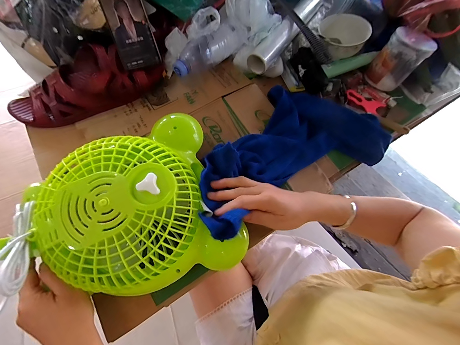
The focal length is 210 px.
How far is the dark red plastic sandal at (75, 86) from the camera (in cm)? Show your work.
Opposite edges: (15, 118), (163, 65)
Actual size ≈ 31.5 cm
Size in pixels = sqrt((163 - 15)^2 + (118 - 65)^2) = 157 px
Depth = focal length * actual size / size in pixels = 210 * 31.5 / 157 = 42.1 cm
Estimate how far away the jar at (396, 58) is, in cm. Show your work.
Opposite edges: (370, 85), (422, 33)
Actual size ≈ 16.3 cm
Size in pixels = sqrt((422 - 370)^2 + (85 - 33)^2) = 74 px
Depth = focal length * actual size / size in pixels = 210 * 16.3 / 74 = 46.3 cm
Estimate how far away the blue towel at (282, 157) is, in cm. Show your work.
Opposite edges: (199, 215), (379, 122)
Actual size ≈ 37.3 cm
Size in pixels = sqrt((379 - 199)^2 + (215 - 122)^2) = 203 px
Depth = focal length * actual size / size in pixels = 210 * 37.3 / 203 = 38.6 cm
